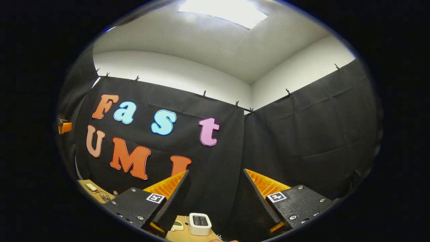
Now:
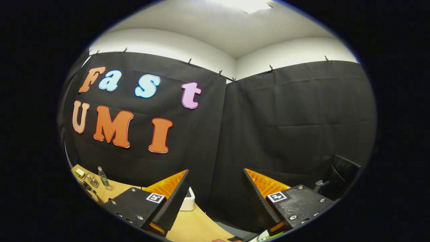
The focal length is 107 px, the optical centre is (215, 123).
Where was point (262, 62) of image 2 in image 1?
[277, 85]
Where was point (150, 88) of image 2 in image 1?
[166, 125]
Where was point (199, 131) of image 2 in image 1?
[219, 167]
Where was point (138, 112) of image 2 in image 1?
[156, 148]
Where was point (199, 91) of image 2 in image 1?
[217, 127]
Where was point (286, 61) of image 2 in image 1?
[299, 79]
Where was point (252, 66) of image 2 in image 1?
[267, 91]
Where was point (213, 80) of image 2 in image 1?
[231, 113]
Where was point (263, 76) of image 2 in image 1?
[282, 103]
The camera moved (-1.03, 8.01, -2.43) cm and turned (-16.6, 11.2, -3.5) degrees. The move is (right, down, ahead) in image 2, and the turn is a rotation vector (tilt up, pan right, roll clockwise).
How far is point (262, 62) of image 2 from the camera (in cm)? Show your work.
In image 1: (277, 85)
Lens distortion: too large to triangulate
Depth by eye ~ 121.6 cm
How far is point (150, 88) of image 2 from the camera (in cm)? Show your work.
In image 1: (166, 125)
Lens distortion: too large to triangulate
Depth by eye ~ 66.6 cm
